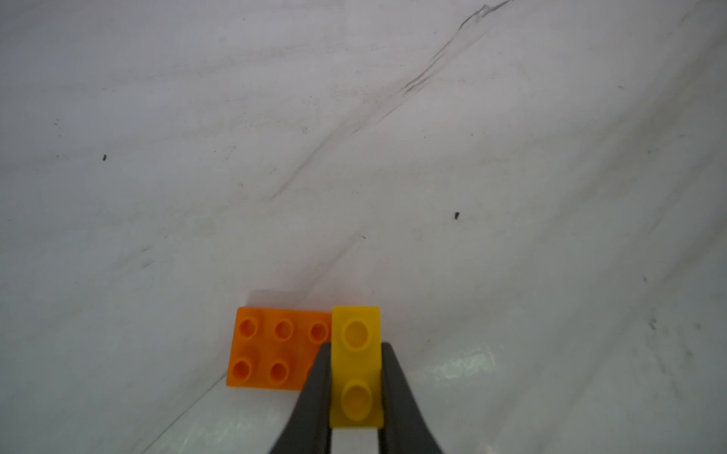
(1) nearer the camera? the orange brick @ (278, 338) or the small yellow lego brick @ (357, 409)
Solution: the small yellow lego brick
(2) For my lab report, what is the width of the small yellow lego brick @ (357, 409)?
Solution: 1.5 cm
